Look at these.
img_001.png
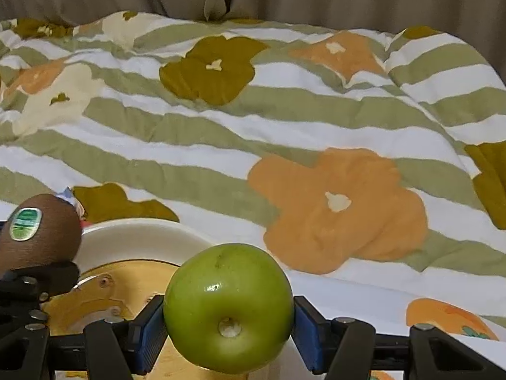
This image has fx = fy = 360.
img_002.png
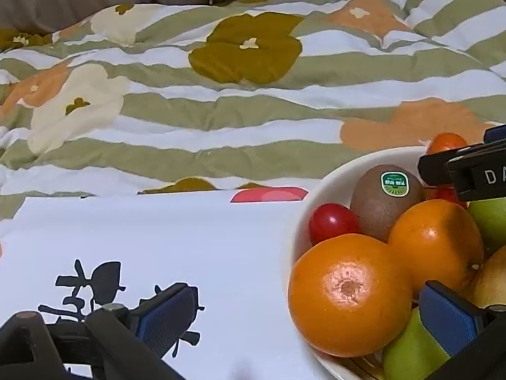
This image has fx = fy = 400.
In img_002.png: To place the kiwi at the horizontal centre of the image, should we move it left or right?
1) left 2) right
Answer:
1
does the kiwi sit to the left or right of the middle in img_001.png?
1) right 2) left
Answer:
2
